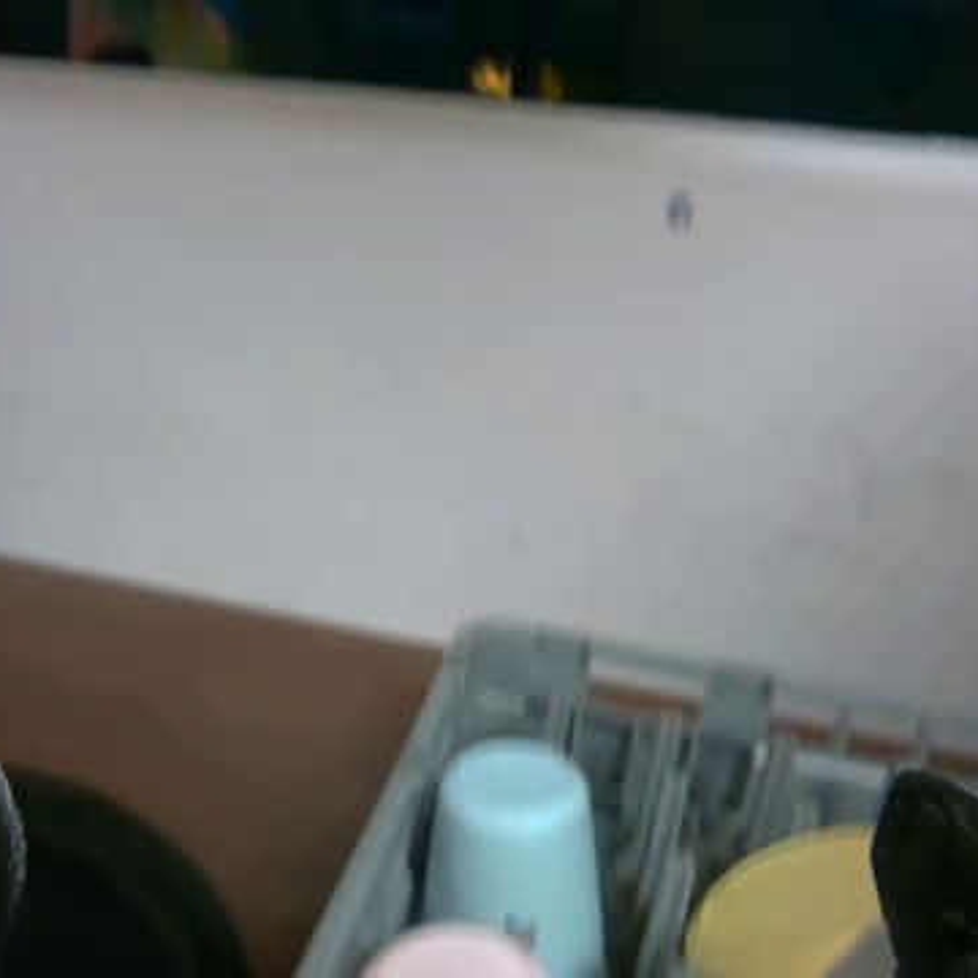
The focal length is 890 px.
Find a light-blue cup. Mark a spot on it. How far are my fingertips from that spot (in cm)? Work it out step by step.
Where the fingertips would meet: pixel (433, 811), depth ≈ 9.5 cm
Light-blue cup: pixel (512, 873), depth ≈ 31.4 cm
Forward = object depth - fingertip depth = 31.4 - 9.5 = 21.9 cm
Right of the fingertips ≈ 2.8 cm
Down from the fingertips ≈ 10.3 cm
Straight-line distance = √(forward² + right² + down²) = √(21.9² + 2.8² + 10.3²) = 24.4 cm
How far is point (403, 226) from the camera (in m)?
0.607
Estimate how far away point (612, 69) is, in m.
0.572
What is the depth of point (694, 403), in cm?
59.4
